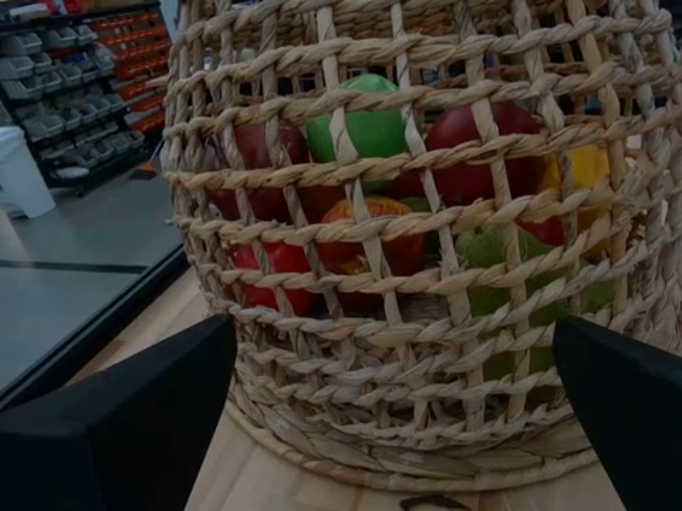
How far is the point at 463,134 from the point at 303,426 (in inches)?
6.95

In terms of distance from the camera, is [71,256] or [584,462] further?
[71,256]

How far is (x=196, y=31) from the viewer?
8.35 inches

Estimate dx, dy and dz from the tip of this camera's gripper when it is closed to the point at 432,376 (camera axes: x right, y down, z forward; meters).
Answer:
(0.025, 0.033, 0.091)

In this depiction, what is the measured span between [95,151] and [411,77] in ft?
15.572

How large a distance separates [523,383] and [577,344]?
10.8cm

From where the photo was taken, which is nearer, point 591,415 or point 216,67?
point 591,415

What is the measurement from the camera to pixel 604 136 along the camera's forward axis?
6.70 inches

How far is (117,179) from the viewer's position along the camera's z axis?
4443mm

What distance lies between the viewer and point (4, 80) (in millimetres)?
3586

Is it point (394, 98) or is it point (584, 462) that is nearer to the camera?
point (394, 98)

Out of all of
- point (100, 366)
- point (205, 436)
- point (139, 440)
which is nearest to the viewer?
point (139, 440)

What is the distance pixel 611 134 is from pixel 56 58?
4721mm

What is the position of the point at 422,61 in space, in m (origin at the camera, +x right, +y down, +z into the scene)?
(0.031, -0.073, 0.173)

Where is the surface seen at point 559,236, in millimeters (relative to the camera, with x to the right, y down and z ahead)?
(89, -8, 184)

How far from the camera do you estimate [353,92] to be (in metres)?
0.173

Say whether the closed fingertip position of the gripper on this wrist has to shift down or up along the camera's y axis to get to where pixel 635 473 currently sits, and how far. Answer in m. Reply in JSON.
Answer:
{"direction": "down", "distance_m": 0.019}

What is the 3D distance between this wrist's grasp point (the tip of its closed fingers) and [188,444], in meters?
0.052

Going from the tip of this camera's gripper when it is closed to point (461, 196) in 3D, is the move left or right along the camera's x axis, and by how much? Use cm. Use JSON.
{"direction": "right", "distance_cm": 3.2}

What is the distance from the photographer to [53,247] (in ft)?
10.744

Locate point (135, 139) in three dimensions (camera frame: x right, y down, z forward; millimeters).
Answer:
(-2036, -1152, 4668)

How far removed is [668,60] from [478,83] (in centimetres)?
9.6

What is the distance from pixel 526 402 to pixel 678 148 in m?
0.133

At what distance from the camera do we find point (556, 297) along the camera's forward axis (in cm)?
18.2

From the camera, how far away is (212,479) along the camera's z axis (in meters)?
0.264

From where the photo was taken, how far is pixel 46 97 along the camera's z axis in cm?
385.4

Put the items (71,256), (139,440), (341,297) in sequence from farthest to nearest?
1. (71,256)
2. (341,297)
3. (139,440)
